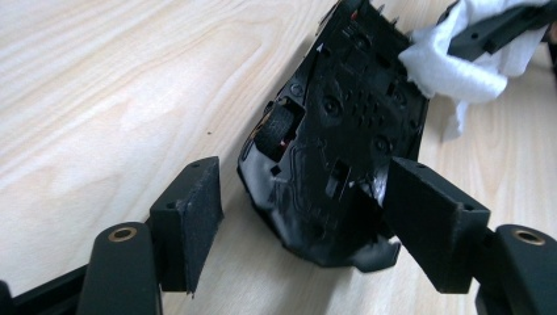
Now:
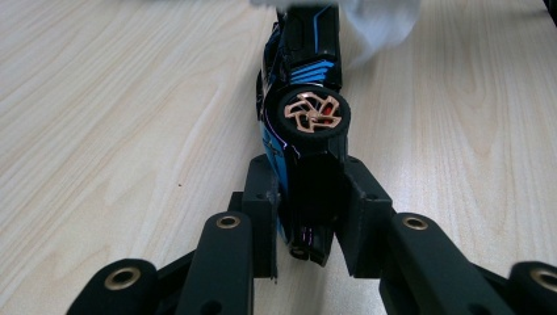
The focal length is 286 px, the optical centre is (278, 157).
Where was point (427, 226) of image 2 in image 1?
on the gripper
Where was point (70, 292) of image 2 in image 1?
[67, 215]
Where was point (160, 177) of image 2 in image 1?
[189, 118]
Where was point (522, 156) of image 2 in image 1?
[521, 202]
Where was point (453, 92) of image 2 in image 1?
[475, 127]
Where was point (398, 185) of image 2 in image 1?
hidden
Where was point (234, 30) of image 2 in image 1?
out of view
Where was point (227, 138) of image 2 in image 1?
[266, 100]
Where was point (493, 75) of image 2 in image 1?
[508, 123]
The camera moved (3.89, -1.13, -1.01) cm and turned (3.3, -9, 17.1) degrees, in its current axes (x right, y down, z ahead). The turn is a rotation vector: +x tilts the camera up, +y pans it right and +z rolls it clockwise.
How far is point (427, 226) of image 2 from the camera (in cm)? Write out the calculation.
Same point in image 1: it moves with the camera, so can't triangulate
Depth by eye ≈ 6.8 cm
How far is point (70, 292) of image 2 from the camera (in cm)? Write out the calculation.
Same point in image 1: (67, 215)
Lens distortion: small
Without the rotation = (67, 215) rotated by (-3.3, 9, -17.1) degrees = (152, 275)
Parallax in x = 152 - 70 = 82 px
Pixels from centre = 152 - 278 = -126 px
Depth = (focal length × move right - pixels from centre × move ahead) / parallax = (286 × 3.89 - (-126) × (-1.01)) / 82 = (1112.54 - 127.26) / 82 = 985.28 / 82 = 12.0 cm
